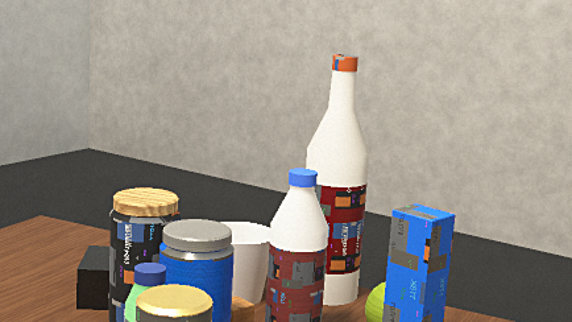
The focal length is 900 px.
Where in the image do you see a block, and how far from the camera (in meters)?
(94, 279), 1.041 meters

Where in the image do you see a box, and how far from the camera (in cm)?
[414, 309], 82.2 cm

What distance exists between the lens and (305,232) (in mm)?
933

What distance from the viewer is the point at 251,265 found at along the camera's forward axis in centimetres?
106.6

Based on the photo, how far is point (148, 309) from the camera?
29.78 inches

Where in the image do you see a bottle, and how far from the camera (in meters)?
[342,182], 1.072 meters

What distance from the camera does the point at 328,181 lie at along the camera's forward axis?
1073mm

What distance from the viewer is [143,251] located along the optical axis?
3.151 ft

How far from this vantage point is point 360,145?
1079mm

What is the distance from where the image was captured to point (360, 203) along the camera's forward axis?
1093mm

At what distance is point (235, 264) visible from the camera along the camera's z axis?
1062mm
